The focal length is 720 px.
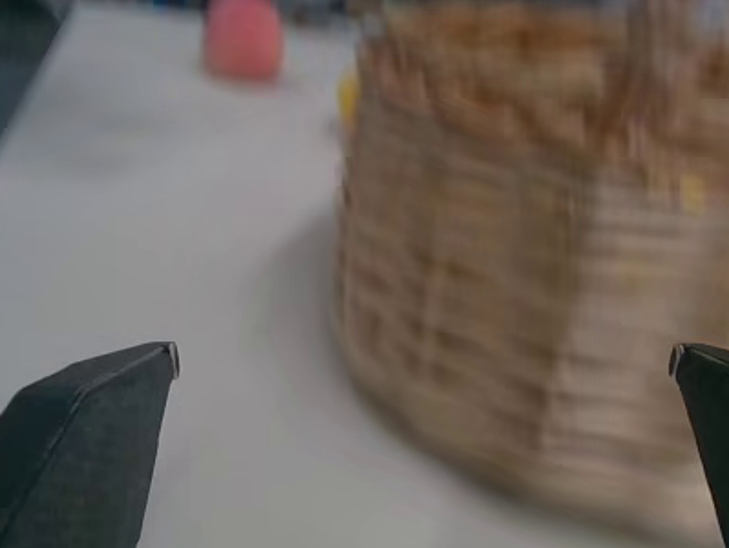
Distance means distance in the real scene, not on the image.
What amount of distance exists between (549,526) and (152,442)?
139mm

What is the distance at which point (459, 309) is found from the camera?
18.5 centimetres

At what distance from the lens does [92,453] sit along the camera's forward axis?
7.3cm

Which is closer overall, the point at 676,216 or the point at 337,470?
the point at 676,216

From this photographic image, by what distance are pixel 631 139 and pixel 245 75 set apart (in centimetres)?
42.9

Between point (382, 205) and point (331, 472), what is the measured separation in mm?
77

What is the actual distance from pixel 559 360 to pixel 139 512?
11.3cm

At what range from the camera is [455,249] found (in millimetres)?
178

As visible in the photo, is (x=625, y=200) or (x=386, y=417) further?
(x=386, y=417)

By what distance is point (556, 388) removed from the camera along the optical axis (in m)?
0.173

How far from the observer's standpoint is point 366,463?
0.688 feet

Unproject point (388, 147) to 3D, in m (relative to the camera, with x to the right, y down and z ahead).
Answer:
(0.006, -0.033, 0.188)

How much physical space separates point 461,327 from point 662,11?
0.284 feet

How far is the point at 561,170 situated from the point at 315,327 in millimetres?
134

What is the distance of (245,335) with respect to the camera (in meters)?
0.255

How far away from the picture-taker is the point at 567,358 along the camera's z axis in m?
0.169

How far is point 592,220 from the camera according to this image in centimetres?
15.3

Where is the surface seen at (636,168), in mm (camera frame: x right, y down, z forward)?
(56, -21, 147)

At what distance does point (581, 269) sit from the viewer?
161 mm

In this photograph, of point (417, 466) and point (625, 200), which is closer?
point (625, 200)

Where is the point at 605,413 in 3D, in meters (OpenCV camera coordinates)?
(0.057, 0.033, 0.169)
